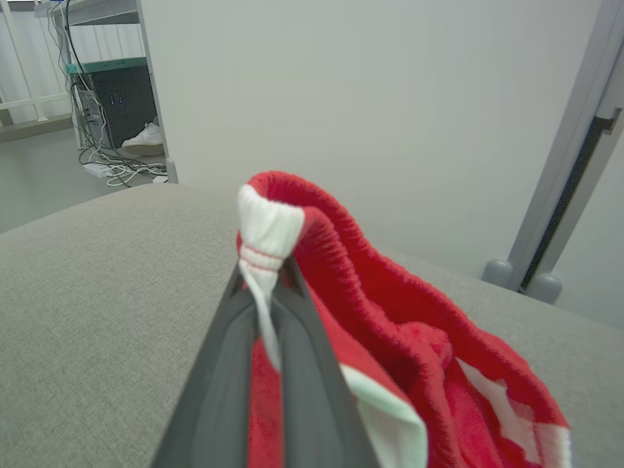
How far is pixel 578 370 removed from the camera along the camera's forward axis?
0.25m

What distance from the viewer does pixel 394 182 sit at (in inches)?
24.72

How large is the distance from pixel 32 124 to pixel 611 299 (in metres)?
3.23

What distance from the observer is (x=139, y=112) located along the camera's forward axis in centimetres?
180.4

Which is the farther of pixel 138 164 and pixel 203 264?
pixel 138 164

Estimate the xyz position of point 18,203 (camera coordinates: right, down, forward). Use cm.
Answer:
(-129.4, -13.4, 121.3)

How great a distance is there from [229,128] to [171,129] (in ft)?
0.92

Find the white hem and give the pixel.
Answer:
(270,227)

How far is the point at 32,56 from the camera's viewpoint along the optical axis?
2.01 meters

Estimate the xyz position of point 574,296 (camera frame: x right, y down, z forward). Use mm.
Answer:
(417, 100, 547)

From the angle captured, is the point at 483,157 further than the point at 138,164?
No

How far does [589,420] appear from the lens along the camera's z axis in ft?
0.69

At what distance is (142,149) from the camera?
161.6 cm

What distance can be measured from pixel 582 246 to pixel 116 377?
0.63 meters

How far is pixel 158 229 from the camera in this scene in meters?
0.39

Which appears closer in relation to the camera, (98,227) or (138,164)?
(98,227)

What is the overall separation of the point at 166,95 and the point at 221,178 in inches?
11.92

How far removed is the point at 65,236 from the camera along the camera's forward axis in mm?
374
